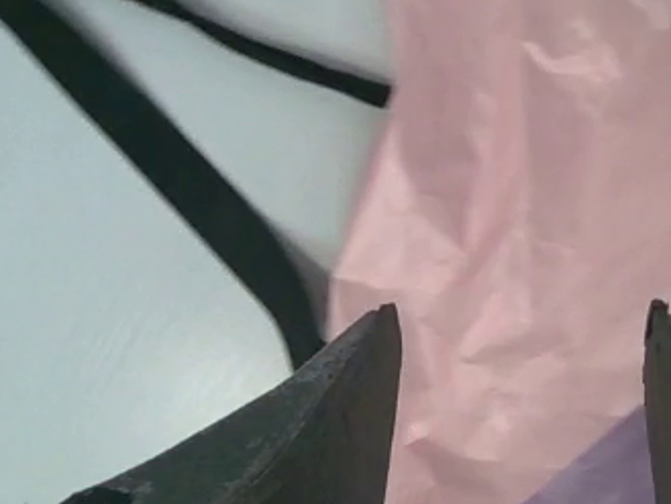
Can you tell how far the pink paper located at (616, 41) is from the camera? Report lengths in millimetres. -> About 287mm from the camera.
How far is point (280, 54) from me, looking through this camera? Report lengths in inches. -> Roughly 13.8in from the viewpoint.
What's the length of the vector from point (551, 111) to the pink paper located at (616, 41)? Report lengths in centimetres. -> About 3.5cm, straight-line.
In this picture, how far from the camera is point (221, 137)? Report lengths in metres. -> 0.362m.
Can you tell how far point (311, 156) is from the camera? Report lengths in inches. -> 13.8in from the camera.
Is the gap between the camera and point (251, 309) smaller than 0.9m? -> Yes
